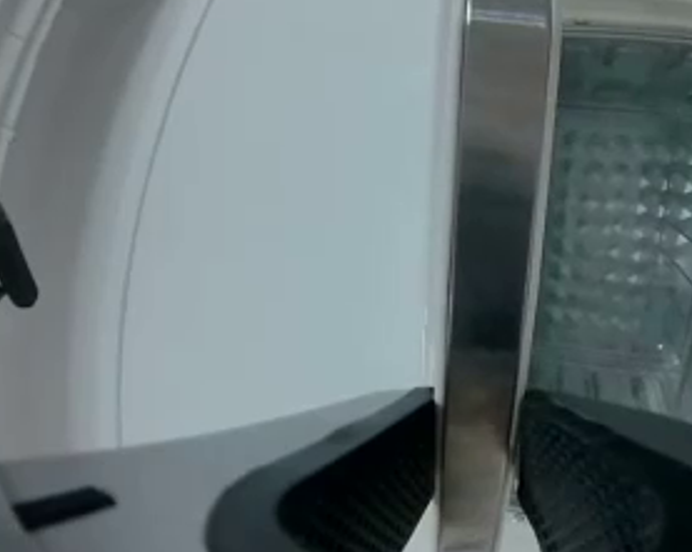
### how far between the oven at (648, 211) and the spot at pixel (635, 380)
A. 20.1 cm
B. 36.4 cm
A.

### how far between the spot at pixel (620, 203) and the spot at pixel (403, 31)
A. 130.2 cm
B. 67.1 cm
B.

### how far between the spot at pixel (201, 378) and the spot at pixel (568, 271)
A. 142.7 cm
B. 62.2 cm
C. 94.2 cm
C.

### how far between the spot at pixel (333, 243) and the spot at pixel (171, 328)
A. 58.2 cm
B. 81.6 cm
A.

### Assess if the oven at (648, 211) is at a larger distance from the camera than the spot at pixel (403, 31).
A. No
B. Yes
A.

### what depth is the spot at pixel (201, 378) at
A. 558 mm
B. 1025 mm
B.

